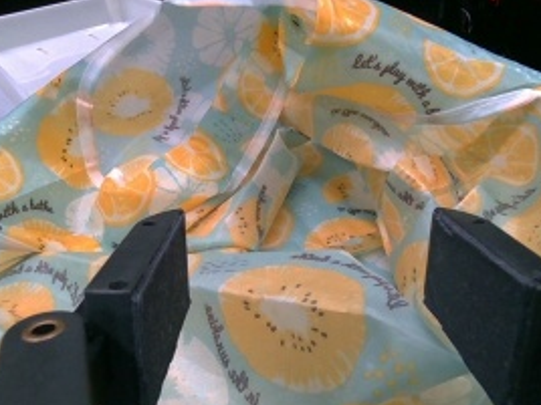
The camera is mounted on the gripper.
Seen from the camera, the surface at (309, 331) lies at a depth of 0.122m.
Relative to the camera, the surface at (267, 7) sits at a depth of 0.210m.
Seen from the camera, the surface at (148, 47) lies at a depth of 0.226m.
